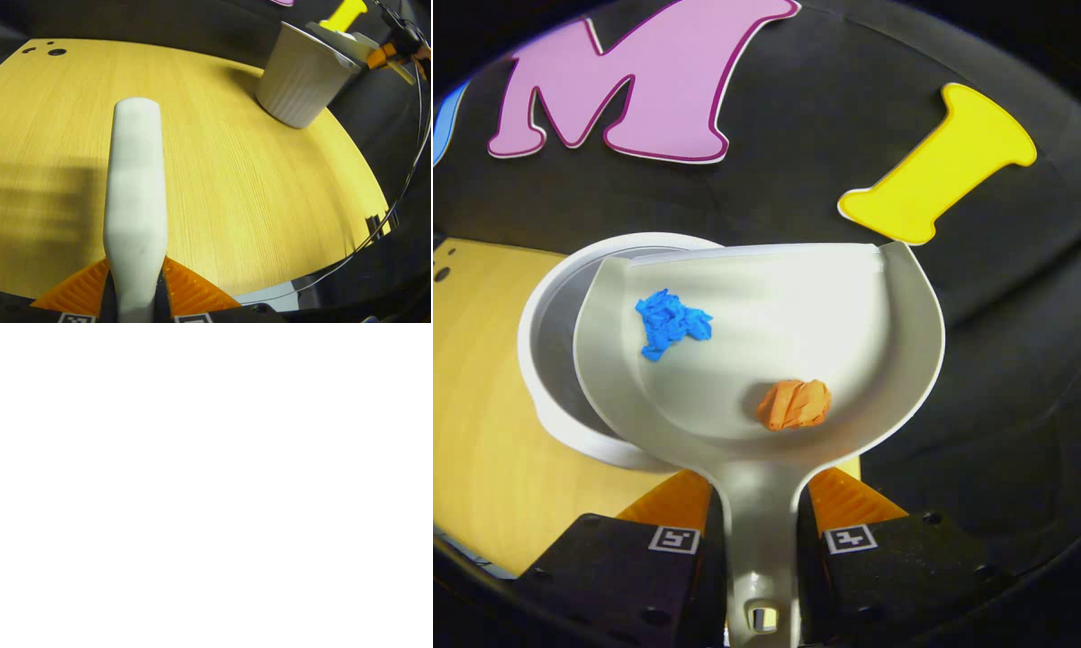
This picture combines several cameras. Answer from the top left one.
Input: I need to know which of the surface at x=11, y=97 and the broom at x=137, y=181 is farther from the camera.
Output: The surface at x=11, y=97
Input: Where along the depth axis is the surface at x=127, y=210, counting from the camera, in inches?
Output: 4.1in
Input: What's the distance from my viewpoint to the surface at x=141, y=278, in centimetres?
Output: 9.5cm
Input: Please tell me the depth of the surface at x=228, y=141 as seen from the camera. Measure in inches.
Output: 16.9in
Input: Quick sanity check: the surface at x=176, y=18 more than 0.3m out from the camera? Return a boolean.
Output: True
